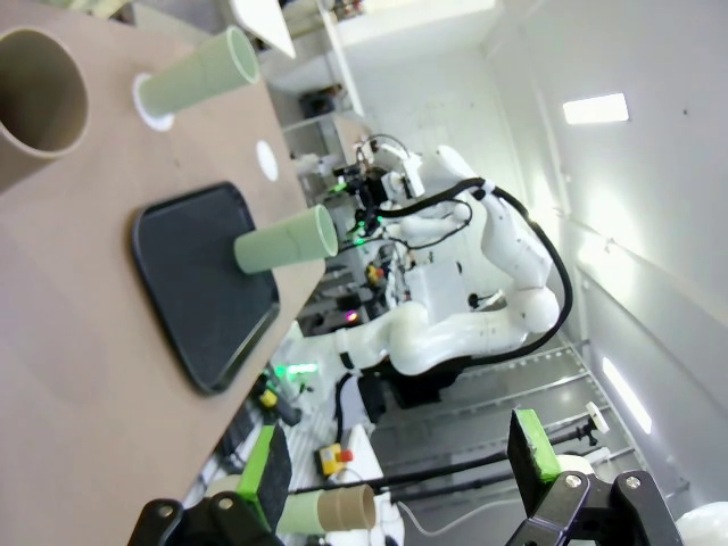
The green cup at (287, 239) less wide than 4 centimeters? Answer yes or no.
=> no
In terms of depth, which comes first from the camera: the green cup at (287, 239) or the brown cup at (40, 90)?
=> Going with the brown cup.
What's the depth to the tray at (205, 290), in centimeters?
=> Estimated at 56.9 centimeters.
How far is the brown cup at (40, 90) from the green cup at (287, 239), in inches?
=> It's about 18.6 inches.
